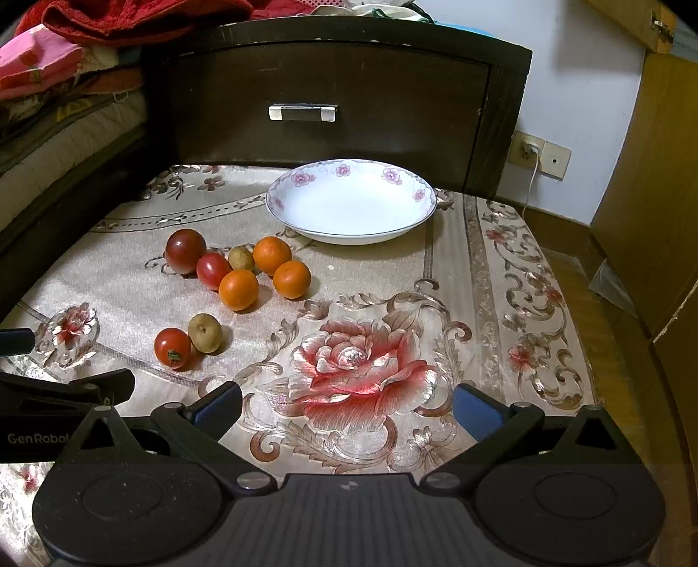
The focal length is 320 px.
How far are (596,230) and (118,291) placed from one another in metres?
1.042

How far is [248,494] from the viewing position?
51mm

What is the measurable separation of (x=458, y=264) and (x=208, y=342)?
0.762ft

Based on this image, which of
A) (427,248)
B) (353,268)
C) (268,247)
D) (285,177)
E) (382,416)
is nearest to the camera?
(382,416)

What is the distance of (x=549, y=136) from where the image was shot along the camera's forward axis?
615 mm

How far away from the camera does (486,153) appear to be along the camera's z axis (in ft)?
1.172

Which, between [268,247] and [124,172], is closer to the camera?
[268,247]

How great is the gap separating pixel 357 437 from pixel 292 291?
0.411ft

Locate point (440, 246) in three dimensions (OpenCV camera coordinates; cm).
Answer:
(9.2, -6.2, 31.8)

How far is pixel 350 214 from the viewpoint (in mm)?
346

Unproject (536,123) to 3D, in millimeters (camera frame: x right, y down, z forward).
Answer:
(458, -453, 604)

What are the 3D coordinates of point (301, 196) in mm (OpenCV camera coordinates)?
(-58, -130, 359)

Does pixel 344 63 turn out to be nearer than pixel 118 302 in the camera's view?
No

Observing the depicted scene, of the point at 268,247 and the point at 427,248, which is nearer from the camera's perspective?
the point at 268,247

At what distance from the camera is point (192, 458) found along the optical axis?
5.8 cm

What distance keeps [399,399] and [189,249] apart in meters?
0.213

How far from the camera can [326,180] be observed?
383 mm

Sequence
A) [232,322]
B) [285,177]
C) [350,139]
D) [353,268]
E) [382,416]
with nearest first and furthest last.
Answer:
1. [382,416]
2. [232,322]
3. [353,268]
4. [285,177]
5. [350,139]

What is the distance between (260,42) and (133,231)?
28.9cm

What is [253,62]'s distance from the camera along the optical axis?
1.045ft

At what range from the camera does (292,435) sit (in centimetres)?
18.1

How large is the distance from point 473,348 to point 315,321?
0.121 metres

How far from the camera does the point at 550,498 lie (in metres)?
0.043
